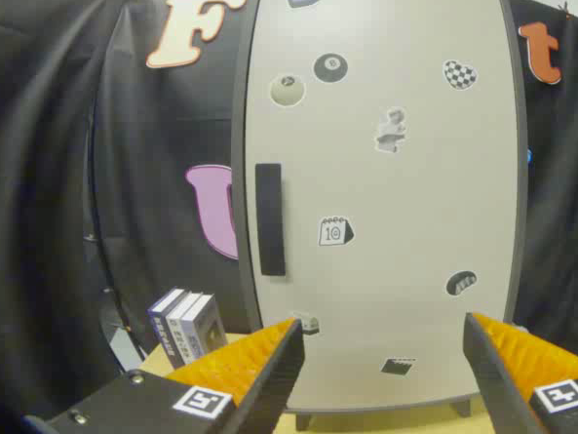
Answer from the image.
**Question:** Estimate depth: point (398, 47).
**Answer:** 346mm

**Question:** Estimate depth: point (348, 122).
**Answer:** 377mm

**Question:** Estimate depth: point (327, 41).
**Answer:** 364mm

